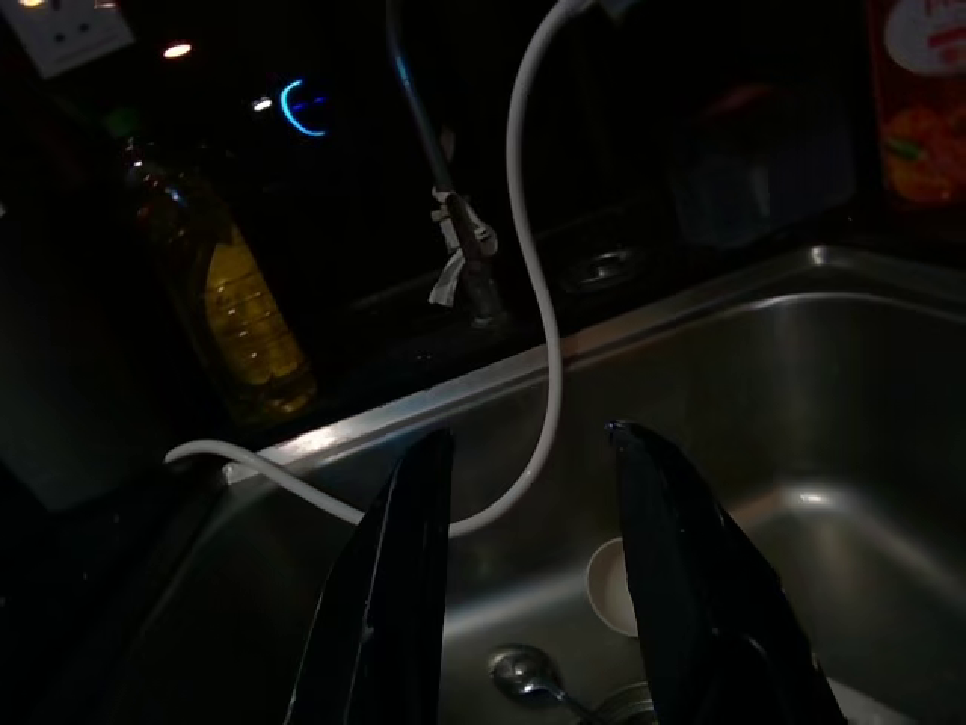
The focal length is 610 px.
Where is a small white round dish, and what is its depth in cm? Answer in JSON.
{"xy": [606, 580], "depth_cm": 46.8}
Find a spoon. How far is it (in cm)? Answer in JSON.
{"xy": [524, 675], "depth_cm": 45.3}
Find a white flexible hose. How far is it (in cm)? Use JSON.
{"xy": [313, 497], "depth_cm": 45.1}
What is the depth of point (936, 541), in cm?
38.9
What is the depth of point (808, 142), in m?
0.456
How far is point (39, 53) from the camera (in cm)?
47.3
